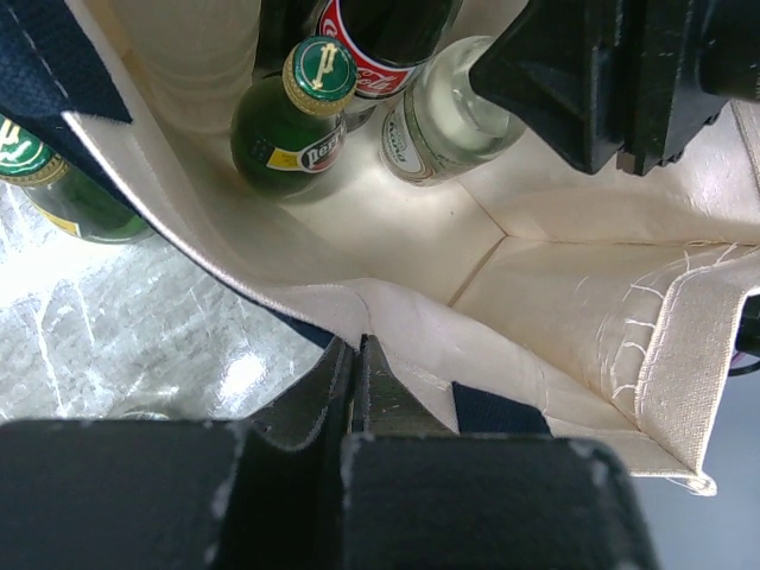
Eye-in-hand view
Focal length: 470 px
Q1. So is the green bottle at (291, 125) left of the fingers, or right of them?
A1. Left for the green bottle at (291, 125).

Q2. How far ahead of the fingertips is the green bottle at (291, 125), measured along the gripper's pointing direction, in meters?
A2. 0.114 meters or so.

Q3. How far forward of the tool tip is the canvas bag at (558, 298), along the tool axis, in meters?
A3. Estimated 0.079 meters.

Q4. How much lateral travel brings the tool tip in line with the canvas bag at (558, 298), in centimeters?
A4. From here, 10.5 centimeters to the right.

